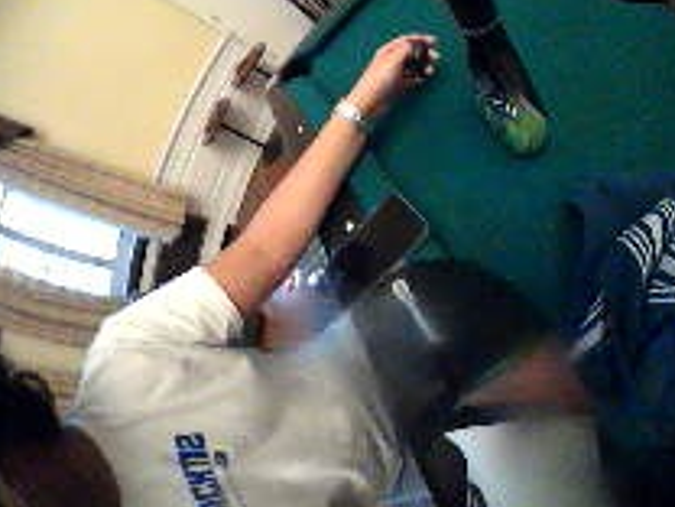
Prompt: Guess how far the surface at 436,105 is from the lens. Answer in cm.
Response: 32.9 cm from the camera.

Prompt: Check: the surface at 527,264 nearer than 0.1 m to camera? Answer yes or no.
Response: no

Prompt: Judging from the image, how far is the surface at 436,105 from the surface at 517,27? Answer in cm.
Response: Approximately 19.6 cm.

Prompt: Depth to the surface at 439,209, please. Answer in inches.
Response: 12.4 in, roughly.

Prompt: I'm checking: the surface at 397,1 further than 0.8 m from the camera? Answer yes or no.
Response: no

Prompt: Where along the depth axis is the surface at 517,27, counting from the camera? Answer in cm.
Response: Estimated at 22.7 cm.

